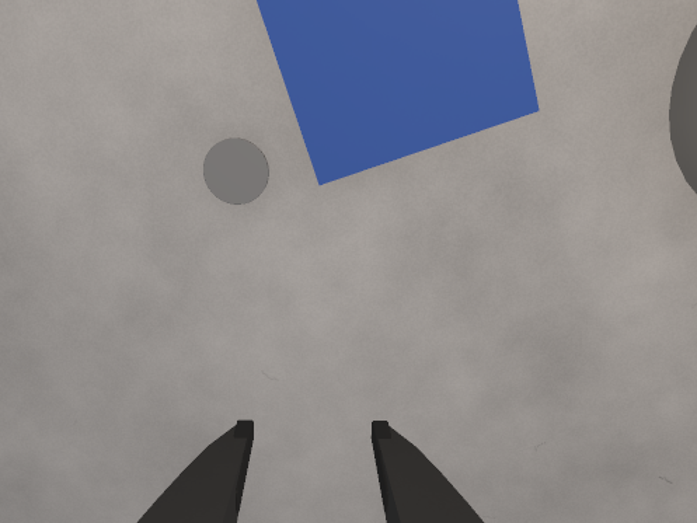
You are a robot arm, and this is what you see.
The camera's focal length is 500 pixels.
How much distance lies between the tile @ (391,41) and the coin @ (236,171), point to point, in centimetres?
Around 6.4 cm, point to point.

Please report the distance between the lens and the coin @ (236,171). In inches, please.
Approximately 6.5 in.

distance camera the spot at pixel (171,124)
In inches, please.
It's 6.4 in away.

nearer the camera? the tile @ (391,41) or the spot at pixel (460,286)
Looks like the tile @ (391,41).

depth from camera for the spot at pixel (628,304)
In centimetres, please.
18.8 cm, roughly.

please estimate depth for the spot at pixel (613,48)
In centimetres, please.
Somewhere near 16.2 cm.

